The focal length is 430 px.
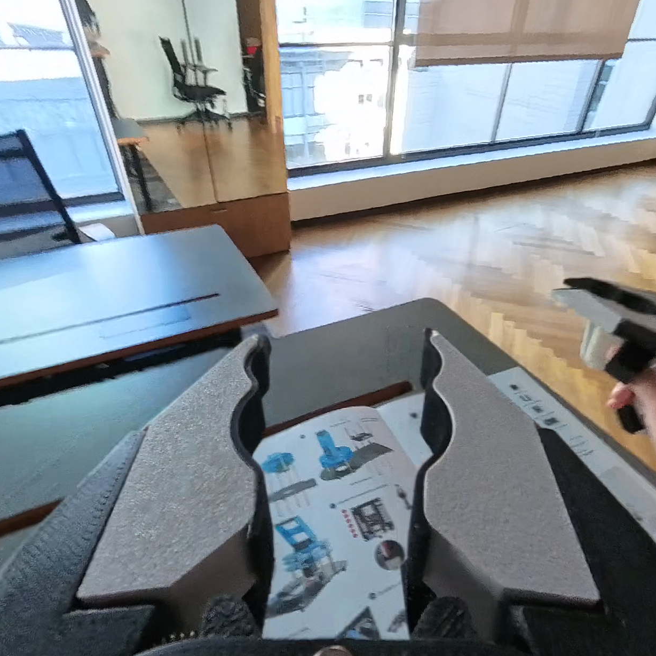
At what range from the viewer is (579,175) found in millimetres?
4794

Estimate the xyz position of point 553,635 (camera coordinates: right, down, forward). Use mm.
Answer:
(30, 41, 51)

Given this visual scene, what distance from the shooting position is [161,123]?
2542 millimetres

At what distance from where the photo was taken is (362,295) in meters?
2.768

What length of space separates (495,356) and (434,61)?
365.6 cm

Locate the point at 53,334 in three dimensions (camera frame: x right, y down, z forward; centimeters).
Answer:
(-78.9, 3.2, 129.1)

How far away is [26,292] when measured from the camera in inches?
58.77

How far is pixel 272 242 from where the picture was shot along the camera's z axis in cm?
316.4

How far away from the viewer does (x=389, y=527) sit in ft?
1.174

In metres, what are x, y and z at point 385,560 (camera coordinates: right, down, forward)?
(0.049, 0.195, 0.335)

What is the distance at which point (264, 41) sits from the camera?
8.376 feet

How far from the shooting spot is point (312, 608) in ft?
1.023

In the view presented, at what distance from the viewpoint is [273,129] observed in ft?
9.160
